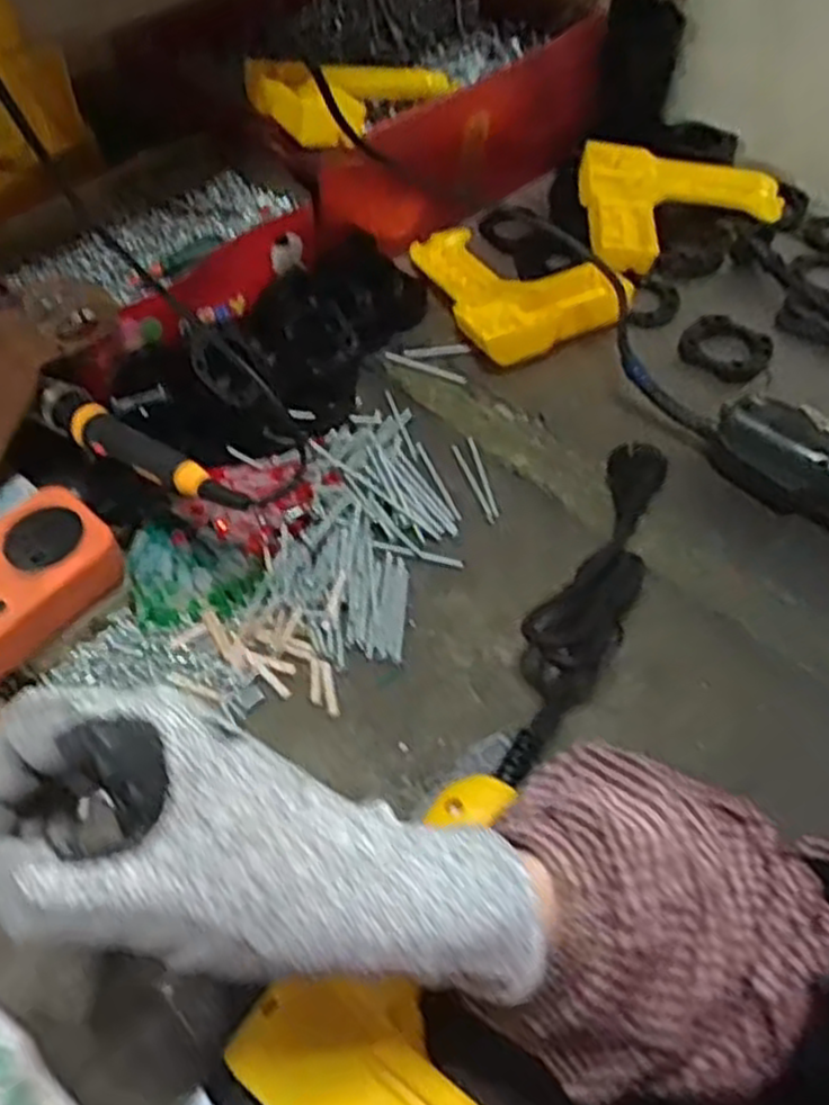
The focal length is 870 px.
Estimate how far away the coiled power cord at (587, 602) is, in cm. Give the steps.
Edges: (664, 455), (496, 776)
Real span ≈ 19.6 cm
Apparent span = √((664 − 496)² + (776 − 455)²) = 362 px
Distance = focal length × real span ÷ apparent span = 870 × 19.6 ÷ 362 = 47.1 cm
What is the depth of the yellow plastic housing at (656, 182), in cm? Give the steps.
Edges: (578, 183), (784, 216)
Real span ≈ 16.3 cm
Apparent span = √((784 − 578)² + (216 − 183)²) = 209 px
Distance = focal length × real span ÷ apparent span = 870 × 16.3 ÷ 209 = 67.9 cm
